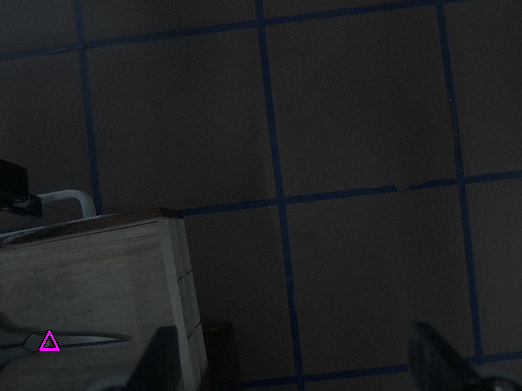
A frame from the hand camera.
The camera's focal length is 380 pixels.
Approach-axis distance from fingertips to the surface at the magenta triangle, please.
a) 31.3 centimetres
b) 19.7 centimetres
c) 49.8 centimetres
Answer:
b) 19.7 centimetres
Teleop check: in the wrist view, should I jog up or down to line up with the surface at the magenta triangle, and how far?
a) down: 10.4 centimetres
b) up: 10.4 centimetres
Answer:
a) down: 10.4 centimetres
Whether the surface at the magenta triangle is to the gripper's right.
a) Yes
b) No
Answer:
b) No
